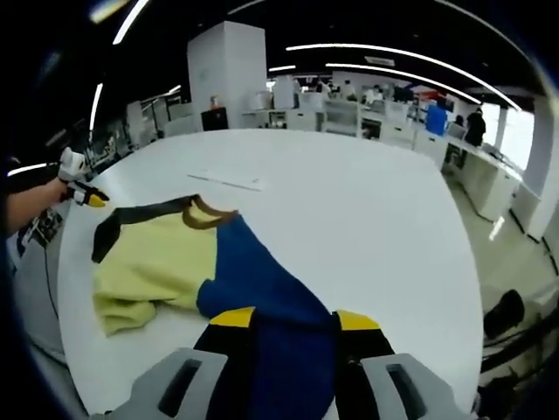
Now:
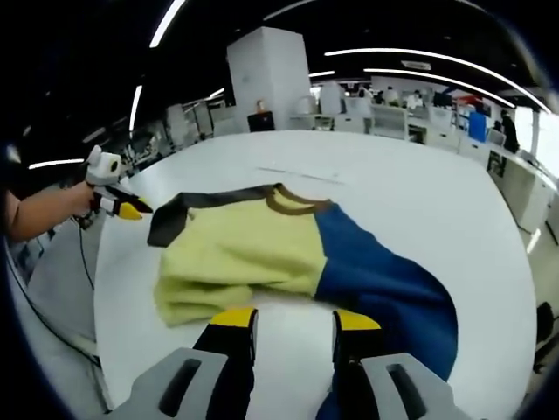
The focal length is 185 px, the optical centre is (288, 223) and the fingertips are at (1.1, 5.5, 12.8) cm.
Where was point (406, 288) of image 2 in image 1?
[278, 310]
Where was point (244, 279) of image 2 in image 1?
[147, 296]
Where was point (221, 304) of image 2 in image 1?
[135, 317]
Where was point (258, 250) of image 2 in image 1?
[159, 269]
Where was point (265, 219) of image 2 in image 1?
[177, 234]
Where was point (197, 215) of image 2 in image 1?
[124, 233]
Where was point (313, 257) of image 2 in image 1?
[197, 276]
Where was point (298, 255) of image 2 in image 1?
[185, 274]
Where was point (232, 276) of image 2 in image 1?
[139, 294]
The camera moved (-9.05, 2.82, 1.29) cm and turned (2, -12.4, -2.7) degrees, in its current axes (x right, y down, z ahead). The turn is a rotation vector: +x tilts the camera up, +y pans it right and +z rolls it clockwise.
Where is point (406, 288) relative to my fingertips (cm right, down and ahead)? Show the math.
Same point in image 1: (278, 310)
Lens distortion: too large to triangulate
Estimated depth ≈ 14.3 cm
Right of the camera ≈ 11.2 cm
Down from the camera ≈ 6.1 cm
Offset = (right, down, depth) − fingertips = (11.2, 6.1, 14.3) − (1.1, 5.5, 12.8) = (10.1, 0.6, 1.5) cm
Between the fingers? no
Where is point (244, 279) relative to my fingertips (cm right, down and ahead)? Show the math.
Same point in image 1: (147, 296)
Lens distortion: too large to triangulate
Estimated depth ≈ 17.6 cm
Right of the camera ≈ -4.4 cm
Down from the camera ≈ 5.6 cm
Offset = (right, down, depth) − fingertips = (-4.4, 5.6, 17.6) − (1.1, 5.5, 12.8) = (-5.5, 0.1, 4.8) cm
Between the fingers? no
